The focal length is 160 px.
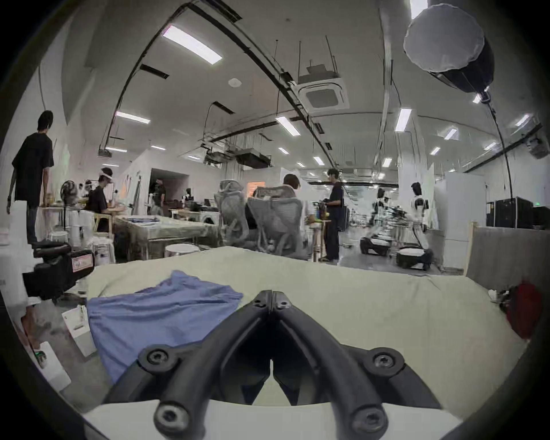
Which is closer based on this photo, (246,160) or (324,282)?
(324,282)

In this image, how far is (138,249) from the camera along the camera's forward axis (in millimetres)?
1509

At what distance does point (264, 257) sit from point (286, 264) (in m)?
0.193

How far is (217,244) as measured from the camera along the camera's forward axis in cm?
240.6

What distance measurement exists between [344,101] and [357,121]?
12.369 feet

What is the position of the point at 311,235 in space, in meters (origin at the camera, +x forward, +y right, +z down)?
(1.601, 0.368, 0.157)

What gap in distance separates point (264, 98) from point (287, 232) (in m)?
5.811

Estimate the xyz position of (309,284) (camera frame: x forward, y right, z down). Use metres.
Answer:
(0.728, 0.164, 0.304)

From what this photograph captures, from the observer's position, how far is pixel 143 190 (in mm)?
4796

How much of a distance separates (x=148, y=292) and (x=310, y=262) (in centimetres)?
96.3

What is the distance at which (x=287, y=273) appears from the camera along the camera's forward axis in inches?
34.12

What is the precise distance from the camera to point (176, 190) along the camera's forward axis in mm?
6449

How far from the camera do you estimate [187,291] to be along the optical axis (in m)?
0.536

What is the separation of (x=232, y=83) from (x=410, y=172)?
5899 mm

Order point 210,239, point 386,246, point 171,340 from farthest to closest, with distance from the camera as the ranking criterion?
point 386,246
point 210,239
point 171,340

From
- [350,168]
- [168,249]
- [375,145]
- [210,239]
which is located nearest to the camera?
[168,249]

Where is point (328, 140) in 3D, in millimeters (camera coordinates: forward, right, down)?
(7444, 2715, -4064)

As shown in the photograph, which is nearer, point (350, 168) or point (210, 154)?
point (210, 154)

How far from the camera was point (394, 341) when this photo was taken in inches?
11.24

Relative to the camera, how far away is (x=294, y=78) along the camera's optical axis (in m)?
3.895

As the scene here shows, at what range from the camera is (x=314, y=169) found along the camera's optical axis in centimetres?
828.8

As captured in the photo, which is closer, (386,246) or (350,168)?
(386,246)

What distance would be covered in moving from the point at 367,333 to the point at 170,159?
25.223ft
